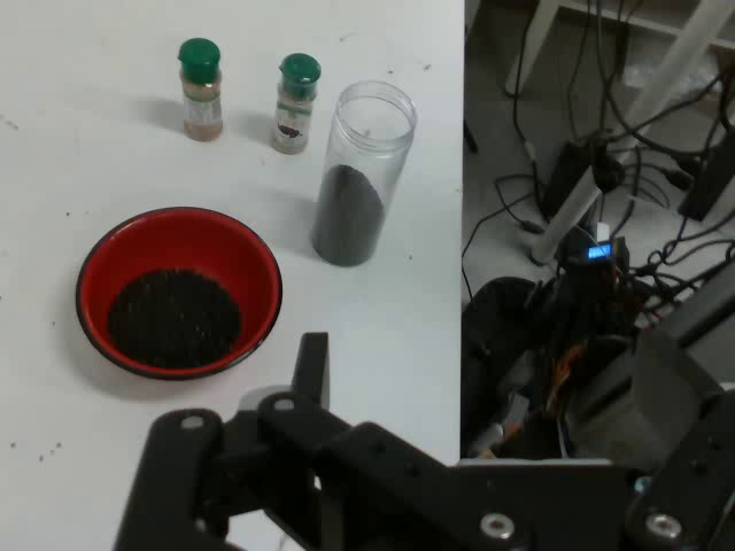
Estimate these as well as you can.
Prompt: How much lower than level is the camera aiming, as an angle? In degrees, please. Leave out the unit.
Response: 59

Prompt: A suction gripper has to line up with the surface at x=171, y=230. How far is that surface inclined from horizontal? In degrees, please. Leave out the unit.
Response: 67

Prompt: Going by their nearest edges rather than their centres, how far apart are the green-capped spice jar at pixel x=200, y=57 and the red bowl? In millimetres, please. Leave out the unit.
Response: 122

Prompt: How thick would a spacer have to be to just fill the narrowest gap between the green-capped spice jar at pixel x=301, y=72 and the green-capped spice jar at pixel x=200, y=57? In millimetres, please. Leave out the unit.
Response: 50

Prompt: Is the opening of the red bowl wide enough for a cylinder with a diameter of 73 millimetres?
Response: Yep.

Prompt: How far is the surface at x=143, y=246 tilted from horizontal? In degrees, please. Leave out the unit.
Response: 66

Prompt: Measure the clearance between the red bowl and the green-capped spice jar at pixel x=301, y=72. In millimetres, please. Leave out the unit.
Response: 132

